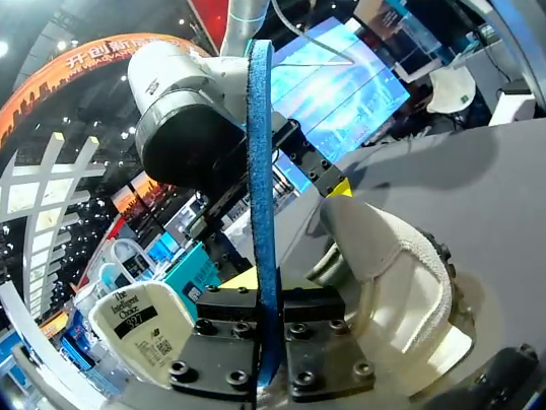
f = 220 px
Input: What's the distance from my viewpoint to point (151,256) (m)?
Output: 5.503
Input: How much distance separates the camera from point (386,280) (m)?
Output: 0.075
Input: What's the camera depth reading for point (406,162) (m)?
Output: 0.346
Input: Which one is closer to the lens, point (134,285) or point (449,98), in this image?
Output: point (134,285)
